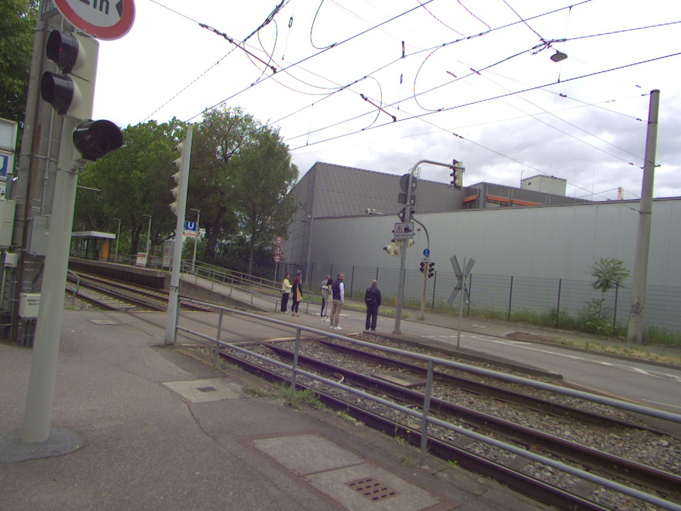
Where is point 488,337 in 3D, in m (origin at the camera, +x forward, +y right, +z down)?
(18.22, 6.40, 3.41)

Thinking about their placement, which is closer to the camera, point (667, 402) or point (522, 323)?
point (667, 402)

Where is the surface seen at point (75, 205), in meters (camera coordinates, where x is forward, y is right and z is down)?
(3.05, -1.95, -0.36)

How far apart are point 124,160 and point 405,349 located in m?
46.7

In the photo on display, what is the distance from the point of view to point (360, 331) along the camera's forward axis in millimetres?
13692

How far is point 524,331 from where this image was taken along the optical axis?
21.1m

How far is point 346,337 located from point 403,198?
112ft

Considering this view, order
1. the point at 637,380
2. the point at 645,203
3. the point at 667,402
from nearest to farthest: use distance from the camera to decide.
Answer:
the point at 667,402 → the point at 637,380 → the point at 645,203

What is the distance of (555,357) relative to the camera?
1276 cm

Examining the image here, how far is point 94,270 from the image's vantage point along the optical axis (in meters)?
39.1

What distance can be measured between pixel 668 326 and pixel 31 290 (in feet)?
84.6

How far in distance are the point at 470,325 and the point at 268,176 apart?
20666mm

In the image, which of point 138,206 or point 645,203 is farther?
point 138,206

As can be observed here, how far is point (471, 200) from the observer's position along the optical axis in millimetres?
45064

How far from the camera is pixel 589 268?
23890 millimetres

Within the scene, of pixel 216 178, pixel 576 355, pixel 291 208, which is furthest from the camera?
pixel 216 178

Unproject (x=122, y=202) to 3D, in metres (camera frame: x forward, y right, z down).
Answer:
(55.75, -29.13, -6.74)

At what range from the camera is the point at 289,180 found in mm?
35403

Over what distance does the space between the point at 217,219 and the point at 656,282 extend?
3357cm

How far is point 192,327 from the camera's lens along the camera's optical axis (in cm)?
1087

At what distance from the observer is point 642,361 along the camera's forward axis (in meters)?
15.0

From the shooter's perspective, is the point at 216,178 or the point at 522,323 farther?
the point at 216,178

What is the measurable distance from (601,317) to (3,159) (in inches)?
944
